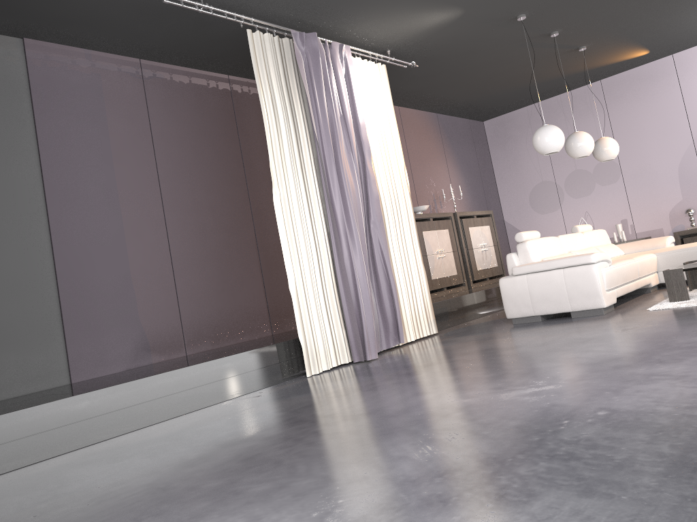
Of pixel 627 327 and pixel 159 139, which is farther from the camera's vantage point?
pixel 159 139

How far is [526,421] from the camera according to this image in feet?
7.55

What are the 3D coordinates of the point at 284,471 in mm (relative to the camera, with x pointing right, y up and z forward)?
(-239, -892, 2237)

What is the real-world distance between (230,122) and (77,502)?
4356 millimetres

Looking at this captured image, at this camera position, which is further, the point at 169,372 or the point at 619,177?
the point at 619,177

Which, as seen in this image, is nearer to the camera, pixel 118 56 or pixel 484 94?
pixel 118 56

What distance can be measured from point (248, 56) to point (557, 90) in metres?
5.36

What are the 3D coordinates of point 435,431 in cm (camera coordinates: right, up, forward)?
(35, -80, 240)

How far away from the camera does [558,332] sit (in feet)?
15.1

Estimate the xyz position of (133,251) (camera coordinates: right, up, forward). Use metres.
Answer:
(-1.80, -0.17, 5.04)

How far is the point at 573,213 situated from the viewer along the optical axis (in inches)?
372

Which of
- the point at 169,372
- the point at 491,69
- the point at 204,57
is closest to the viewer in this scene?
the point at 169,372

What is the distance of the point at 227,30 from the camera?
522cm

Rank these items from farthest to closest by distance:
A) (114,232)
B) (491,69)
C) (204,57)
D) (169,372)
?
(491,69), (204,57), (114,232), (169,372)

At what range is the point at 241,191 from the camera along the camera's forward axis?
6044mm

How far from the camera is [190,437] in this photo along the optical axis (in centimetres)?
319

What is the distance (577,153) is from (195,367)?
15.2 ft

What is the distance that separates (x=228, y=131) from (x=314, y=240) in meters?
1.78

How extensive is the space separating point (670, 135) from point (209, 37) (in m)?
6.61

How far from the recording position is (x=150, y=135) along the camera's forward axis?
5386 millimetres

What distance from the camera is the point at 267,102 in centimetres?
492

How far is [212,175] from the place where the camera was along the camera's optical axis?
582 cm

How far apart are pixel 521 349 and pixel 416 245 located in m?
2.20
